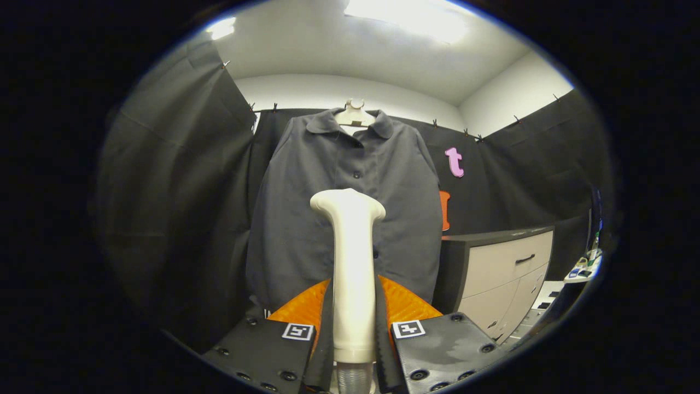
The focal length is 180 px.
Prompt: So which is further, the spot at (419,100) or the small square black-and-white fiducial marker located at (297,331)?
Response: spot at (419,100)

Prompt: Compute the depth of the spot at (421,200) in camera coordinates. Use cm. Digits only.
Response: 42.7

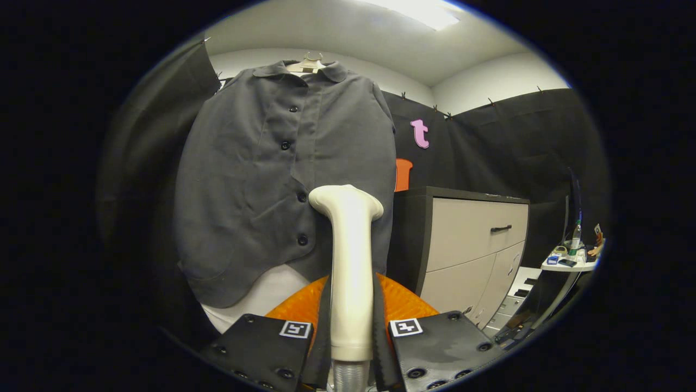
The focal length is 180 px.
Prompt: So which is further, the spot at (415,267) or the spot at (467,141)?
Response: spot at (467,141)

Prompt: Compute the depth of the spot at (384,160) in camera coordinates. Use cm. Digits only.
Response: 34.3

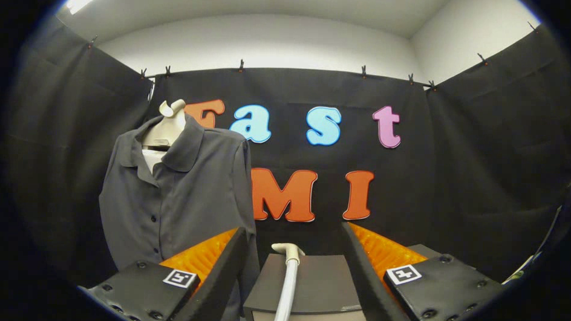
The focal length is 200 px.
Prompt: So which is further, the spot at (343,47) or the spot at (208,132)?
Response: spot at (343,47)

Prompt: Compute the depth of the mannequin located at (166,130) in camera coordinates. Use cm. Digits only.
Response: 44.7

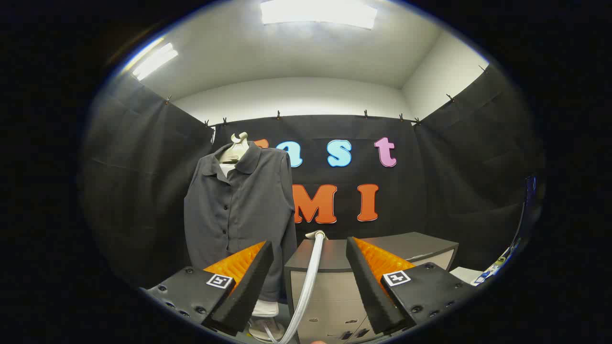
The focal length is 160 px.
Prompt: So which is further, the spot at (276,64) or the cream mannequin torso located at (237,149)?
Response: spot at (276,64)

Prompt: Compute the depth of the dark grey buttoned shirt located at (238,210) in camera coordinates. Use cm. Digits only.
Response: 49.4

